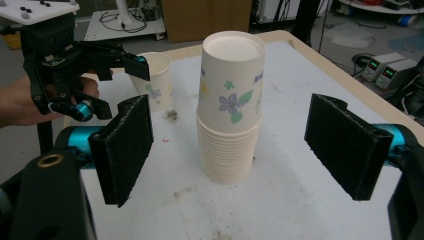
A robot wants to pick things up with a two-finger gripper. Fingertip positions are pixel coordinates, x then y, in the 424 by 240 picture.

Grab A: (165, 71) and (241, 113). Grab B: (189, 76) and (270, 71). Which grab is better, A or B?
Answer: B

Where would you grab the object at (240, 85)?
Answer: [[190, 76], [273, 80]]

